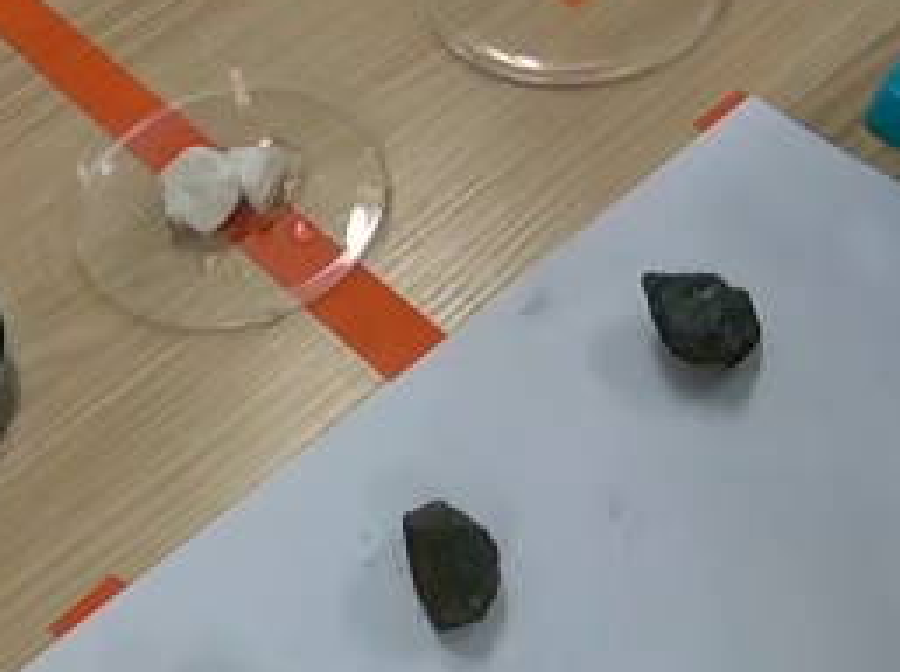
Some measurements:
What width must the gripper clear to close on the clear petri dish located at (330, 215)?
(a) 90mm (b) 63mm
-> (a) 90mm
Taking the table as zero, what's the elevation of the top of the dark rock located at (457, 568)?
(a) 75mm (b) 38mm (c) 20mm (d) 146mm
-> (c) 20mm
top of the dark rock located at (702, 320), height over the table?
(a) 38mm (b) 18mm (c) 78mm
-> (b) 18mm
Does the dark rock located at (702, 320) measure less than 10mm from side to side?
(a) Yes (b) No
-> (b) No
